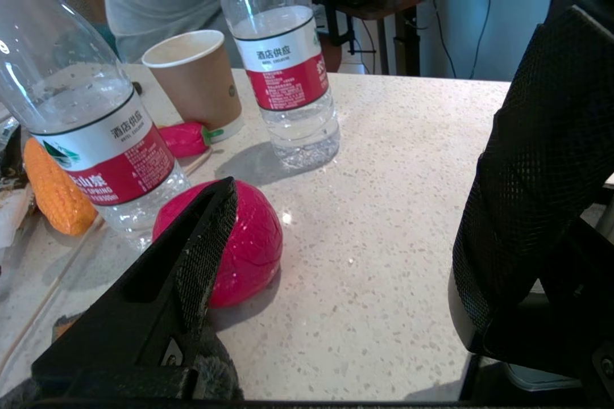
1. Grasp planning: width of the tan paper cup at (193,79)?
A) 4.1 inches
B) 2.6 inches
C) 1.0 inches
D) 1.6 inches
B)
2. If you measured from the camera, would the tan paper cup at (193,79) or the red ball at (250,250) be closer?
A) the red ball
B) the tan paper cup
A)
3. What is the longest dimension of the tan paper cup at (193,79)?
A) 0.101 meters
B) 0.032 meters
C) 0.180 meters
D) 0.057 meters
A)
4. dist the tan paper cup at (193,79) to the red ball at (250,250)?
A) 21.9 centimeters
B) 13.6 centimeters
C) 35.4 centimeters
A)
